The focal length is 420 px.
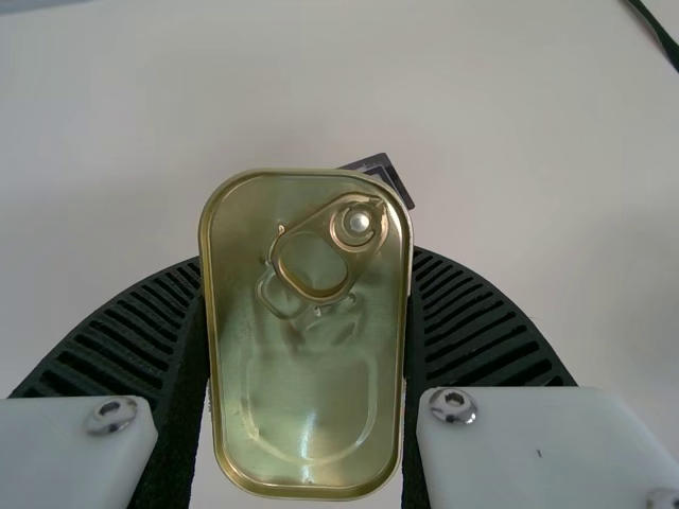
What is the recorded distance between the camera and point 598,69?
403 mm

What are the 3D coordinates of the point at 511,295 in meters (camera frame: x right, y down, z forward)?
(0.127, 0.035, 0.303)

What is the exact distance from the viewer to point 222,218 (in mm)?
103

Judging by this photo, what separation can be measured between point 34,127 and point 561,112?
0.422 meters

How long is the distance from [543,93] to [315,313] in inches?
14.55

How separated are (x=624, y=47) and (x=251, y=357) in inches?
19.77

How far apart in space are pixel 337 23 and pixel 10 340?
0.336m

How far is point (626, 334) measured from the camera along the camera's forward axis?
312mm

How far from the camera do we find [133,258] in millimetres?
259

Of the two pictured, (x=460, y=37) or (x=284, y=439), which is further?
(x=460, y=37)

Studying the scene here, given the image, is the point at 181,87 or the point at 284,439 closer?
the point at 284,439

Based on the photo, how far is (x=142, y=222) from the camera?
0.878 ft

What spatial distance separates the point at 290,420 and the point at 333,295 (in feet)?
0.120

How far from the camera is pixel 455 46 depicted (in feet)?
1.238

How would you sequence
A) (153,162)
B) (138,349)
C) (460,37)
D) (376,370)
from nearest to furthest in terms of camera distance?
1. (138,349)
2. (376,370)
3. (153,162)
4. (460,37)

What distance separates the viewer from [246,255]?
0.105 meters

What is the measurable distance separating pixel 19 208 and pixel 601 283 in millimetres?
414

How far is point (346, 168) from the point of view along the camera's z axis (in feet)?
1.024

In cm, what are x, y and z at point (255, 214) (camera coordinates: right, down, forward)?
(-2.1, -0.8, 10.3)

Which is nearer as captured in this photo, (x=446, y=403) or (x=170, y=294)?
(x=446, y=403)

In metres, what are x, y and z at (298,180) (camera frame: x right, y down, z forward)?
(-0.010, -0.016, 0.102)

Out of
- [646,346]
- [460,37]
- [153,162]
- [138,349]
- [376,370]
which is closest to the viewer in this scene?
[138,349]

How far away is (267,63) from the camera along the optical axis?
1.087 ft
